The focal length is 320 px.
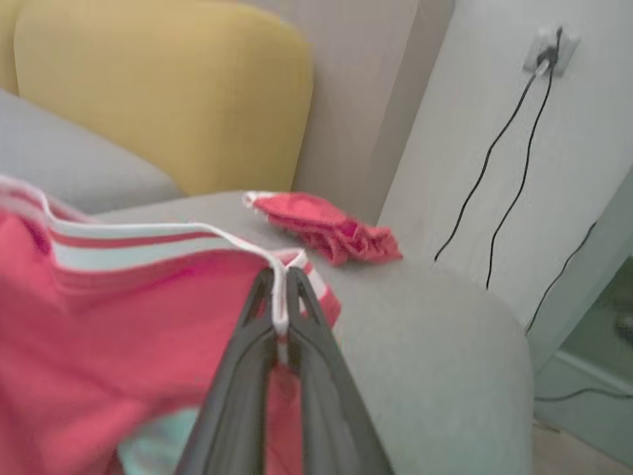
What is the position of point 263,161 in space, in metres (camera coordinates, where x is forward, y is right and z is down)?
(0.743, -0.123, -0.174)

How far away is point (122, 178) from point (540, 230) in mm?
1012

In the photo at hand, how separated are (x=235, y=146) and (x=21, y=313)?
0.597 meters

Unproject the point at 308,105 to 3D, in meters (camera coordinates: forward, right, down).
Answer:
(0.801, -0.021, -0.321)

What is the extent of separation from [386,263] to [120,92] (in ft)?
2.473

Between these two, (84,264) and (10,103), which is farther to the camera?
(10,103)

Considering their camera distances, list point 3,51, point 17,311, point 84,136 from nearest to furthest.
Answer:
point 17,311 → point 84,136 → point 3,51

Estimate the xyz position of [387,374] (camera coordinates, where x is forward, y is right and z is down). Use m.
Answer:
(0.255, 0.055, 0.107)

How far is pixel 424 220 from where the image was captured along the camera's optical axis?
1047 millimetres

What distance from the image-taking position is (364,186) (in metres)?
0.860

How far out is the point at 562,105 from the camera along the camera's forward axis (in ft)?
2.715

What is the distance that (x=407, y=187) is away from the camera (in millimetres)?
1047

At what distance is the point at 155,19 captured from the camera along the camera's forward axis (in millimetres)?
659

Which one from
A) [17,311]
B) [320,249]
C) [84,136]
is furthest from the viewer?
[84,136]

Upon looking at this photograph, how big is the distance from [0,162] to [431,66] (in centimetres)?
97.9

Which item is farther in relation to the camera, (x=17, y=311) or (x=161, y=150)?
(x=161, y=150)

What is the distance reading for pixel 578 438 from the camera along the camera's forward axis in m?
0.757

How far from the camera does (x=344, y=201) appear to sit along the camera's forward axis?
873 mm

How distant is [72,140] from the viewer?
62.6cm

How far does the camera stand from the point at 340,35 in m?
0.775

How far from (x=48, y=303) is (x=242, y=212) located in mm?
357

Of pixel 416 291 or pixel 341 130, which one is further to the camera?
pixel 341 130

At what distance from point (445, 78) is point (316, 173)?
437mm
